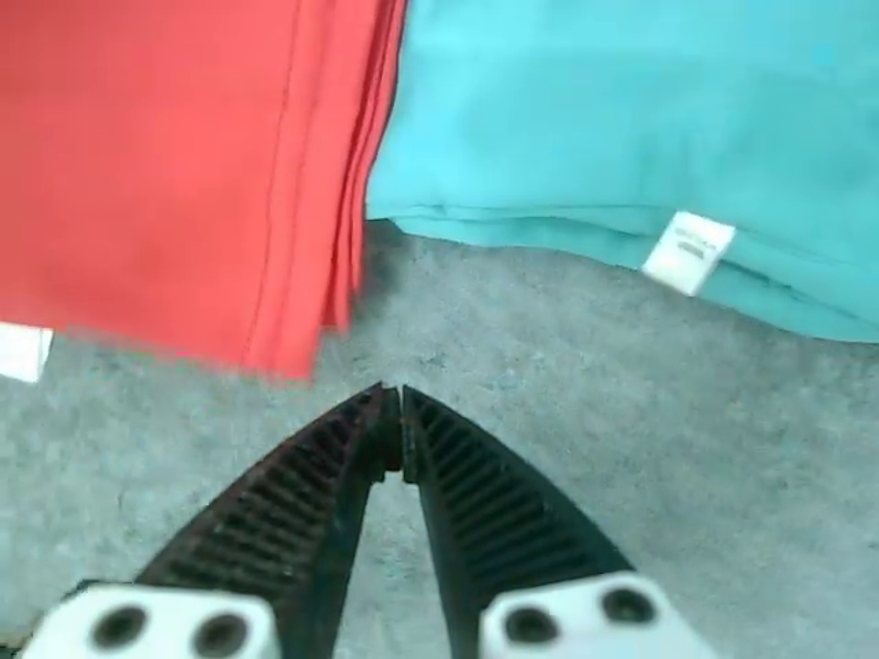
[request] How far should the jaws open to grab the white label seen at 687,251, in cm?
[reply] 1.5 centimeters.
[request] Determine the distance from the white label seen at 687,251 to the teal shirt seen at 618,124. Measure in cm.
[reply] 3.6 centimeters.
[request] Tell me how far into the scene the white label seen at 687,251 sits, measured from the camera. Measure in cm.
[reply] 15.0 centimeters.
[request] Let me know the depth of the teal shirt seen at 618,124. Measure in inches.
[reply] 5.4 inches.
